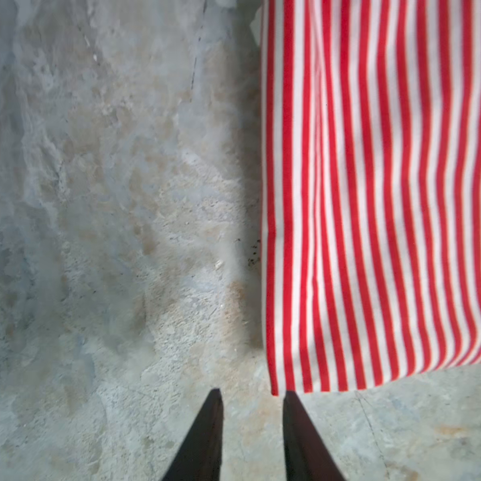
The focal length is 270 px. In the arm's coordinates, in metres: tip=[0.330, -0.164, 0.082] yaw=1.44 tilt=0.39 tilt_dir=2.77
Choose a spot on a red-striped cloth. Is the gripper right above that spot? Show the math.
Red-striped cloth: pixel (413, 94)
Spot straight below the gripper: (237, 323)
Error right in the image: about 0.102 m
Error up in the image: about 0.127 m
Image right, in the arm's axes = (cos(yaw), sin(yaw)) = (cos(1.44), sin(1.44)) = (0.130, 0.991)
Image up, in the arm's axes = (-sin(yaw), cos(yaw)) = (-0.991, 0.130)
Move = error right * image right + error up * image up = 0.102 * (0.130, 0.991) + 0.127 * (-0.991, 0.130) = (-0.113, 0.118) m
Target = tip + move = (0.330, -0.164) + (-0.113, 0.118) = (0.217, -0.046) m
Distance to move = sqrt((-0.113)^2 + 0.118^2) = 0.163 m
Lined up (within 0.02 m)? 0.163 >= 0.02, so no
